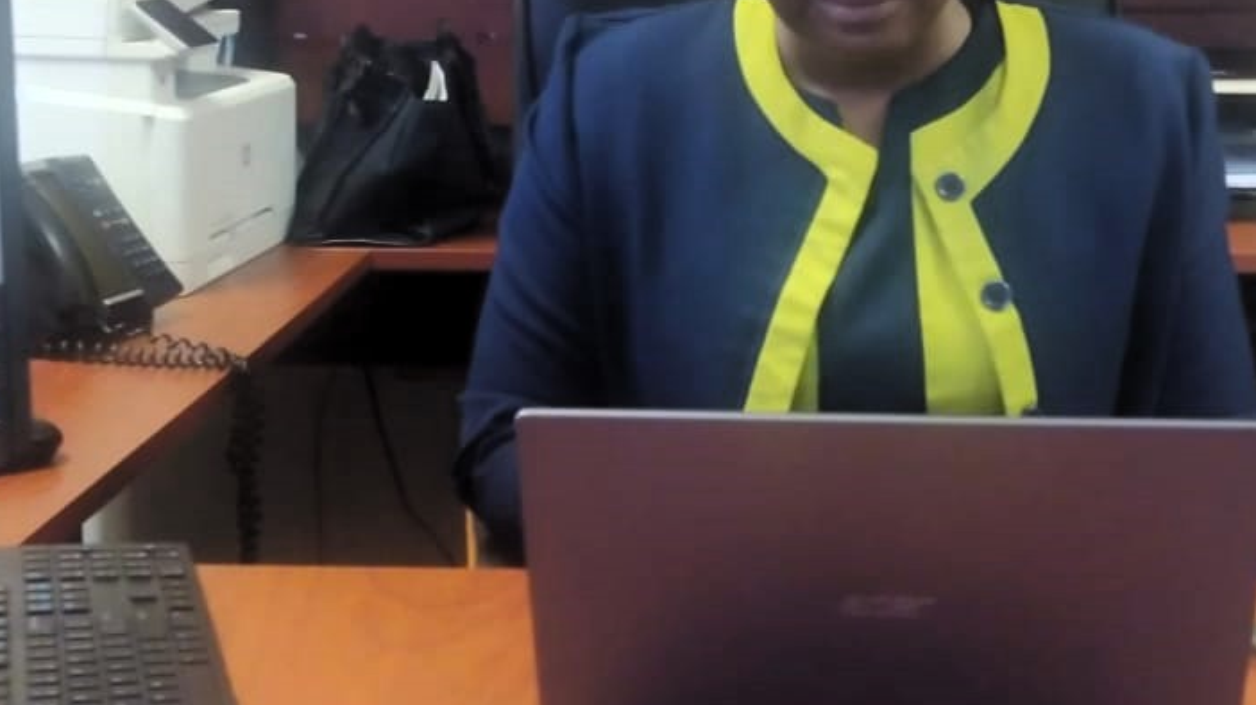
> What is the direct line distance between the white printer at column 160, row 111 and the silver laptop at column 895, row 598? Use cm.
132.4 cm
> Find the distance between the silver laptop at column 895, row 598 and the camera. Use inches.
40.1 in
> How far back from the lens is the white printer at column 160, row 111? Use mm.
2202 mm
